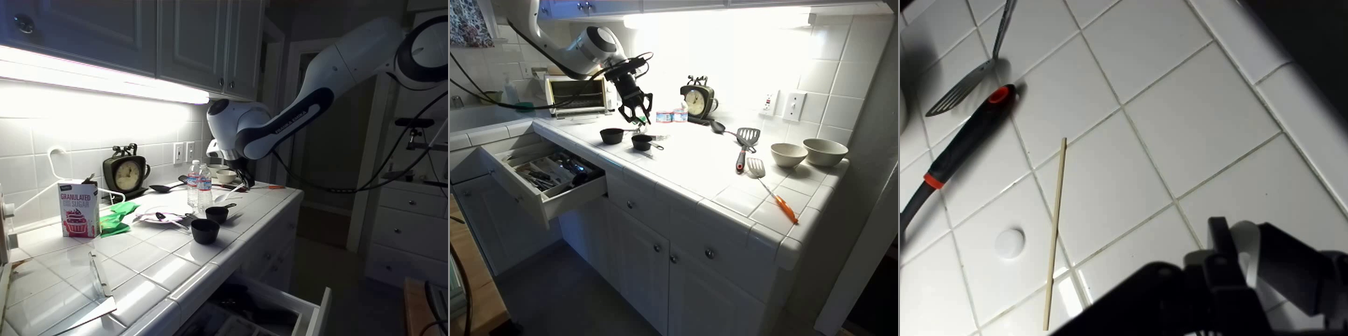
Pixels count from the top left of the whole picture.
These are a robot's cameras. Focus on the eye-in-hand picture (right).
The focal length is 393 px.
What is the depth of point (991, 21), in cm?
48.0
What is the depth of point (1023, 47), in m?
0.447
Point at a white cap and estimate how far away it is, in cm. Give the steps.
Location: (1009, 243)
Endpoints: (1005, 230), (1015, 257)
Size in the image = sqrt((1015 - 1005)^2 + (257 - 230)^2) = 29 px
True size ≈ 2.9 cm
Depth = focal length * true size / size in the image = 393 * 2.9 / 29 = 39.3 cm
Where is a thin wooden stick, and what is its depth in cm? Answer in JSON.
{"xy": [1055, 231], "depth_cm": 36.6}
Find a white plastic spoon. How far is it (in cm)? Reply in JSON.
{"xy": [1248, 234], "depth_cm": 14.9}
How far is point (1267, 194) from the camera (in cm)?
30.4
